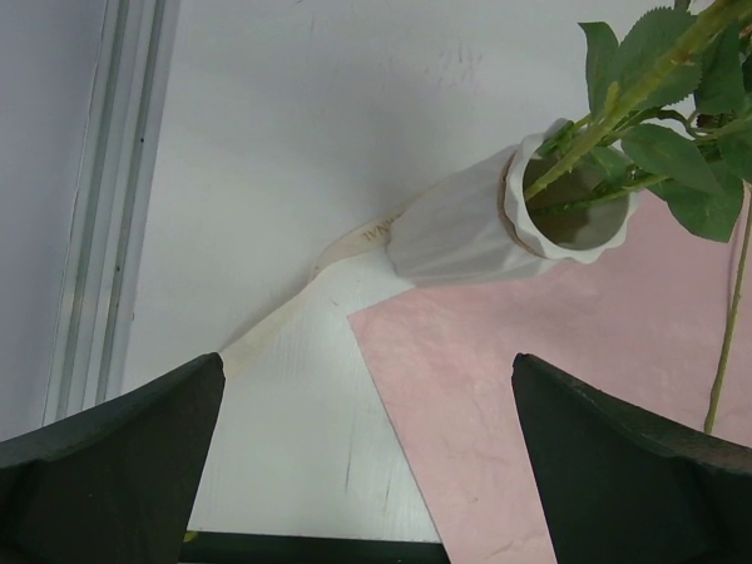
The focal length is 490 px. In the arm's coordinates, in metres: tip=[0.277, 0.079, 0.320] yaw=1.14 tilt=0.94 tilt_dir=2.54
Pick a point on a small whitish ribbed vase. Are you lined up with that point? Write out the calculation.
Small whitish ribbed vase: at (466, 232)
Where the gripper would land if lowered straight down: (298, 338)
Gap right in the picture ≈ 0.085 m
Gap up in the picture ≈ 0.066 m
Picture right, in the arm's axes = (cos(yaw), sin(yaw)) = (cos(1.14), sin(1.14)) = (0.418, 0.909)
Picture up, in the arm's axes = (-sin(yaw), cos(yaw)) = (-0.909, 0.418)
Move = gap right × picture right + gap up × picture up = 0.085 × (0.418, 0.909) + 0.066 × (-0.909, 0.418) = (-0.024, 0.105) m
Goal = tip + move = (0.277, 0.079) + (-0.024, 0.105) = (0.253, 0.184) m
Length of the move = √((-0.024)² + 0.105²) = 0.108 m
Lined up (within 0.02 m)? 0.108 ≥ 0.02, so no
